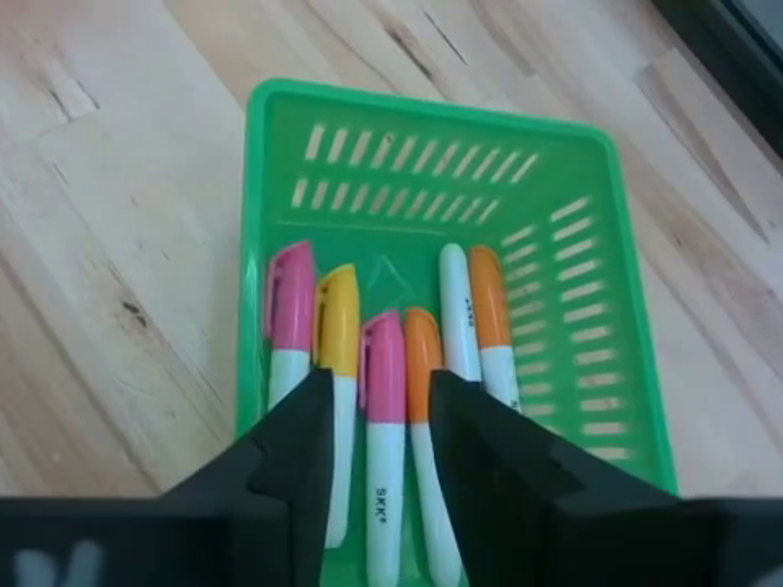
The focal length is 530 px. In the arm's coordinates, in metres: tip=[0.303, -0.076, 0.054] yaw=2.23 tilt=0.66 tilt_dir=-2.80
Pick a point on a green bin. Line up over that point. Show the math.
Green bin: at (462, 294)
Going straight down, the gripper lands at: (313, 406)
Gap right in the picture: about 0.051 m
Gap up in the picture: about 0.039 m
Picture right, in the arm's axes = (cos(yaw), sin(yaw)) = (cos(2.23), sin(2.23)) = (-0.612, 0.790)
Picture up, in the arm's axes = (-sin(yaw), cos(yaw)) = (-0.790, -0.612)
Move = gap right * picture right + gap up * picture up = 0.051 * (-0.612, 0.790) + 0.039 * (-0.790, -0.612) = (-0.062, 0.016) m
Target = tip + move = (0.303, -0.076) + (-0.062, 0.016) = (0.241, -0.060) m
Length of the move = sqrt((-0.062)^2 + 0.016^2) = 0.064 m
Lined up before the move (within 0.02 m)? 0.064 >= 0.02, so no
